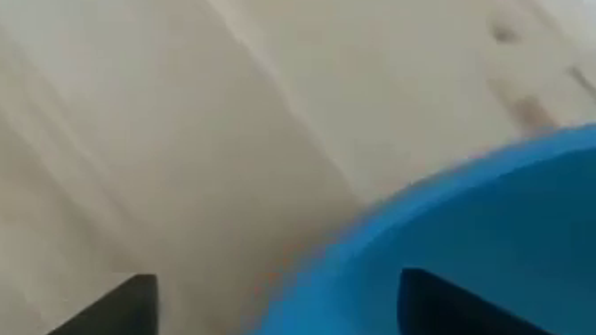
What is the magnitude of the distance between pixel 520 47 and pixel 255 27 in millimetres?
68

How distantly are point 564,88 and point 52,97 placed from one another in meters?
0.13

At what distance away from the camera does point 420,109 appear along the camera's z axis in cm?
15.7

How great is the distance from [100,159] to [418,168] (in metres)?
0.09

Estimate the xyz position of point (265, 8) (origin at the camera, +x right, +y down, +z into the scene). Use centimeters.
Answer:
(-0.9, -4.1, 15.2)

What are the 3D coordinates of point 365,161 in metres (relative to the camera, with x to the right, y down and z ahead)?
(0.017, -0.001, 0.157)

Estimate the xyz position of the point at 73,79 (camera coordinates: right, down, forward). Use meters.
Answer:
(-0.061, -0.024, 0.150)

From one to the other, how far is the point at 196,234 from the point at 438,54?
0.08 metres

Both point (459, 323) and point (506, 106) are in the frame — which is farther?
point (506, 106)

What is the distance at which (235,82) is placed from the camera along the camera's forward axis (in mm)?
153

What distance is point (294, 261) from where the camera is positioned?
6.25 inches

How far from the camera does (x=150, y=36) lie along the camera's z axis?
151 mm

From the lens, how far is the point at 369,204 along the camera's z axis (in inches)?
6.24

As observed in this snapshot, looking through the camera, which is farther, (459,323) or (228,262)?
(228,262)

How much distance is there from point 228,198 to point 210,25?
4.6 centimetres

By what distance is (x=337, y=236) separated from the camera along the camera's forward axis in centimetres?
15.8

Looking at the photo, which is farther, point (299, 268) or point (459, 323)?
point (299, 268)

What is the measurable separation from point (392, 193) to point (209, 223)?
50mm

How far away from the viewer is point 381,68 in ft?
0.51

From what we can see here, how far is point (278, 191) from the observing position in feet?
0.51

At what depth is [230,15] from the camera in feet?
0.50
